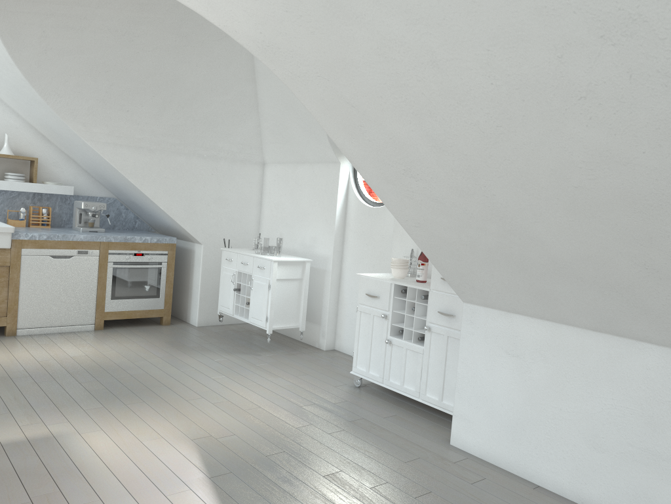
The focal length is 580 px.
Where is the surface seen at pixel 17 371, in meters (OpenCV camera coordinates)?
(-2.41, 1.04, 4.39)

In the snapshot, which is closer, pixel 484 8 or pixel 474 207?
pixel 484 8

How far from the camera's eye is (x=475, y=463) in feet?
11.2

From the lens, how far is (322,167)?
595cm

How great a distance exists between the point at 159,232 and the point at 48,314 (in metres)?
1.85

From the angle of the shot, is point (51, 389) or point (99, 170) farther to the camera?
point (99, 170)

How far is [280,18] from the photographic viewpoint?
7.52ft

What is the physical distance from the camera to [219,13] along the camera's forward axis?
2.49 meters

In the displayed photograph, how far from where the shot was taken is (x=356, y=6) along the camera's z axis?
6.57 feet

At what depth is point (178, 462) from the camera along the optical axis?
312 centimetres

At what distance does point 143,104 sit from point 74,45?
0.93m

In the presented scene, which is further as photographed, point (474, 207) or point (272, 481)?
point (272, 481)

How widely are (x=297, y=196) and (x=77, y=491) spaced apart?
3.97 metres

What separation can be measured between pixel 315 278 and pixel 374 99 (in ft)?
12.3

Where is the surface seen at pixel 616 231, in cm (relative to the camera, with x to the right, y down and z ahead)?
(108, -1, 223)

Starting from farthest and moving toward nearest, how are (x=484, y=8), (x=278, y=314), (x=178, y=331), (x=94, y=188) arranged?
1. (x=94, y=188)
2. (x=178, y=331)
3. (x=278, y=314)
4. (x=484, y=8)

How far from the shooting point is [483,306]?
3.52m

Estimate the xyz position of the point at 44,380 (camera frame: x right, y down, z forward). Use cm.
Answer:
(-212, 107, 424)

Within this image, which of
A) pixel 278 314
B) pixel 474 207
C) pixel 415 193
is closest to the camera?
pixel 474 207

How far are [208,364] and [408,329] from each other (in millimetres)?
1811

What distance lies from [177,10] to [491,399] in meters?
3.62

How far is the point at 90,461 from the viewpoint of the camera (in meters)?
3.05

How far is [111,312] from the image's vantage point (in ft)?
19.5
